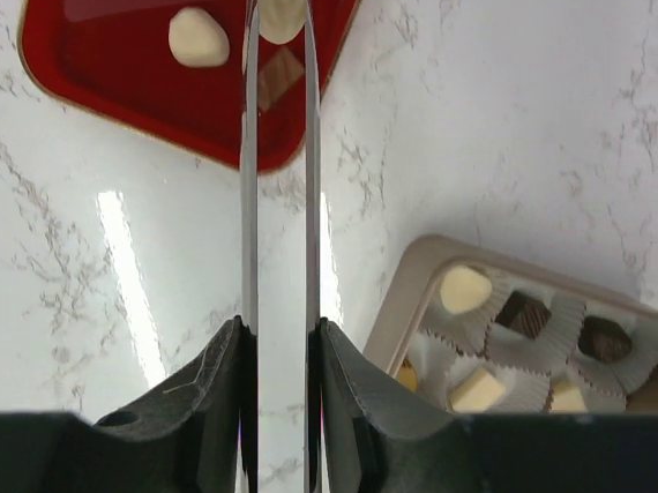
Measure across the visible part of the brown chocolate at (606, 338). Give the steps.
Physical span ≈ 2.8 cm
Opposite edges: (599, 360), (612, 322)
Span in pixels = sqrt((612 - 599)^2 + (360 - 322)^2) = 40 px
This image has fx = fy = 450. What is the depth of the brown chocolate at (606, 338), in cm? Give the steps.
Distance from the camera = focal length * physical span / span in pixels = 450 * 2.8 / 40 = 31.5 cm
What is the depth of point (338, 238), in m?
0.302
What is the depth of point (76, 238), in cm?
29.7
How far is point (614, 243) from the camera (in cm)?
30.7
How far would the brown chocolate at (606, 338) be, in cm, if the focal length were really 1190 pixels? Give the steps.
Distance from the camera = focal length * physical span / span in pixels = 1190 * 2.8 / 40 = 83.3 cm
